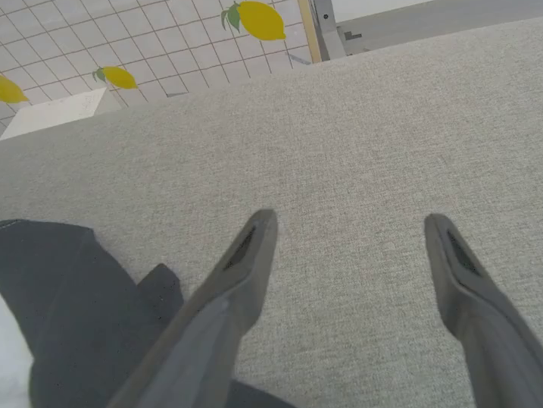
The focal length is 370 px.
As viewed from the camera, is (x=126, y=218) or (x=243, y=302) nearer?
(x=243, y=302)

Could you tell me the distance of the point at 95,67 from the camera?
0.85m

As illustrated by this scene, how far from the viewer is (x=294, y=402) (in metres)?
0.15

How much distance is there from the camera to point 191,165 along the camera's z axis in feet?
0.86

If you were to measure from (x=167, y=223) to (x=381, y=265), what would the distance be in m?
0.13

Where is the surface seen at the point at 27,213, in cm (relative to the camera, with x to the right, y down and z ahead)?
(-16.1, 0.6, 27.8)

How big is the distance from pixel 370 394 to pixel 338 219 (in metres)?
0.09

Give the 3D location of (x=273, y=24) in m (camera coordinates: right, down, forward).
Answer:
(0.004, -0.370, 0.765)

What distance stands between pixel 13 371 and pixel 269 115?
206 millimetres

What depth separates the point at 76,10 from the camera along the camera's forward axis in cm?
75.6

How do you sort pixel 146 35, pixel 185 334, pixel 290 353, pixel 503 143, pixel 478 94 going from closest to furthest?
pixel 185 334, pixel 290 353, pixel 503 143, pixel 478 94, pixel 146 35

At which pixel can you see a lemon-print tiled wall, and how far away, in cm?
(42,5), 75.1 cm

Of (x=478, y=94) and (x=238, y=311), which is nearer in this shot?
(x=238, y=311)

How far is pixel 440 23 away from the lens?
93.2 cm

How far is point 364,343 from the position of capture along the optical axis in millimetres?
155

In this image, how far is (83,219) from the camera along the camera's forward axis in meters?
0.25

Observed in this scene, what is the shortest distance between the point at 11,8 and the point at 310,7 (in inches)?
22.46

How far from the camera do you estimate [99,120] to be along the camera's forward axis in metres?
0.35
